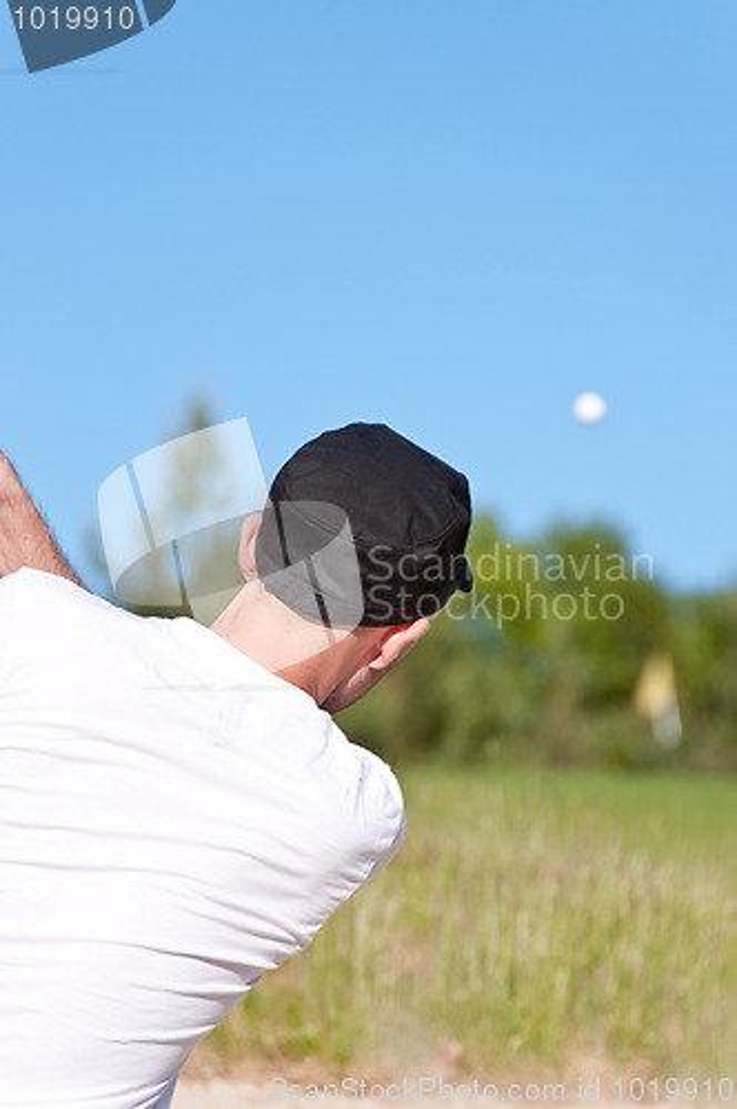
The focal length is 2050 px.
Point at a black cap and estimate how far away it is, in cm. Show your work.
Pixel: (365, 531)
Edge pixels: (258, 537), (469, 522)
Size in pixels = sqrt((469 - 258)**2 + (537 - 522)**2) = 212 px
Real size ~ 19.0 cm
Distance = focal length * real size / size in pixels = 2050 * 19.0 / 212 = 183.7 cm
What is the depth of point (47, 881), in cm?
174.3
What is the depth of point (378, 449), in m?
1.85
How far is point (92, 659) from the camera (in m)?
1.73
